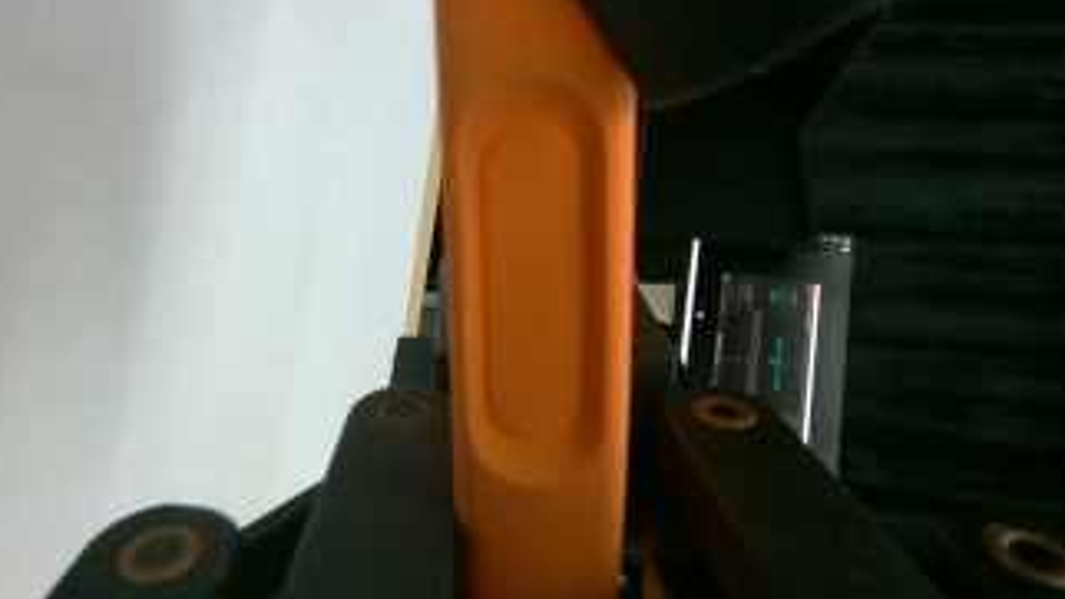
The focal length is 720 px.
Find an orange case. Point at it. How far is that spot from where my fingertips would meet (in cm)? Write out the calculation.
Where the fingertips would meet: pixel (521, 298), depth ≈ 11.2 cm
Orange case: pixel (537, 87), depth ≈ 4.6 cm
Ahead = object depth - fingertip depth = 4.6 - 11.2 = -6.6 cm
Right of the fingertips ≈ -0.4 cm
Down from the fingertips ≈ -1.7 cm
Total distance = sqrt(ahead^2 + right^2 + down^2) = sqrt((-6.6)^2 + (-0.4)^2 + (-1.7)^2) = 6.8 cm
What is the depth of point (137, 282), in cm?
19.4
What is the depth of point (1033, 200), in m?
1.869
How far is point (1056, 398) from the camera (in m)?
1.802
